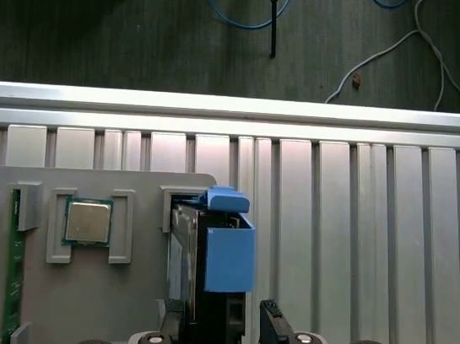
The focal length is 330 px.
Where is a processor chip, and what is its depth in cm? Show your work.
Location: (88, 216)
Edges: (65, 220), (111, 223)
Span in the image = √((111 − 65)² + (223 − 220)²) = 46 px
Actual span ≈ 3.5 cm
Depth = focal length × actual span / span in the image = 330 × 3.5 / 46 = 25.1 cm
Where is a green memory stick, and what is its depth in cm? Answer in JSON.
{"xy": [17, 238], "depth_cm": 25.0}
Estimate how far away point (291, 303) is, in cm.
30.0
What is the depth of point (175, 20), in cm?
115.9
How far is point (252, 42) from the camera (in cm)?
119.7
